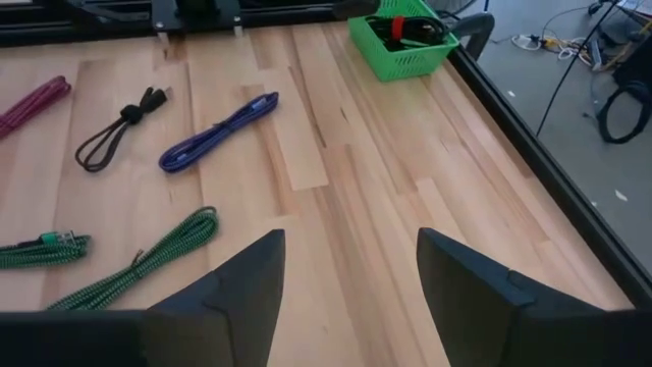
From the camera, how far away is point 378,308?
11.80 inches

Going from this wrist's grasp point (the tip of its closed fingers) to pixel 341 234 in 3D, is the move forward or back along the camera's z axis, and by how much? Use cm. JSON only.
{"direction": "forward", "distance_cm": 22.7}

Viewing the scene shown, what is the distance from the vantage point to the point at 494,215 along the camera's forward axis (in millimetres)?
367

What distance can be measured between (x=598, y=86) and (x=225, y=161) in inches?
93.63

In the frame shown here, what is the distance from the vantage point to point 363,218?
34.9cm

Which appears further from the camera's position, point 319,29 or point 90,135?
point 319,29

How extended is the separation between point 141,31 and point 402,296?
0.500 meters

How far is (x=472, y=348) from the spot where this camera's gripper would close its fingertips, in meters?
0.045

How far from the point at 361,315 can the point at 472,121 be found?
0.302 metres

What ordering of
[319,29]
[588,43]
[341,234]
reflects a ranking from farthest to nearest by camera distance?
[588,43], [319,29], [341,234]

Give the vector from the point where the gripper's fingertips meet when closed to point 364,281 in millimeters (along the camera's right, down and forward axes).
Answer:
(28, 71, 202)

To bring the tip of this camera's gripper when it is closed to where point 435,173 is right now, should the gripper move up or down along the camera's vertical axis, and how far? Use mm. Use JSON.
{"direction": "up", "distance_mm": 33}

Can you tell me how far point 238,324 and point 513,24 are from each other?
9.060 feet

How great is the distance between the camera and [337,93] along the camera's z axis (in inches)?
17.76

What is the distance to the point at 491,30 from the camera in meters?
0.536

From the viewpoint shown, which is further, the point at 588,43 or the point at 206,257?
the point at 588,43

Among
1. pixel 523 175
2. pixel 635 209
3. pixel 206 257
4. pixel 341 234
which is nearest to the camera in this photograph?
pixel 206 257

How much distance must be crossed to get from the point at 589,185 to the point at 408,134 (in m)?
1.549

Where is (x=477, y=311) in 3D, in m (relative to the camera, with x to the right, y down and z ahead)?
(0.034, 0.028, 0.074)

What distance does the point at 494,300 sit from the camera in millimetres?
68

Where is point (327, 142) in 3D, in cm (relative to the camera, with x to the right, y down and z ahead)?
(0.5, -5.3, 40.2)

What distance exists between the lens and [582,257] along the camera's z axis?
1.142ft

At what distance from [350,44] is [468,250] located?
489 mm

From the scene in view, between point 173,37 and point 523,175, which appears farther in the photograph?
point 173,37

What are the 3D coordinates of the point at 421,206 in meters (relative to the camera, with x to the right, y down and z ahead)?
(0.107, 0.022, 0.364)

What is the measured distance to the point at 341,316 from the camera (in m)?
0.293

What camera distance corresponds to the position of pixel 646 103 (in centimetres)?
154.6
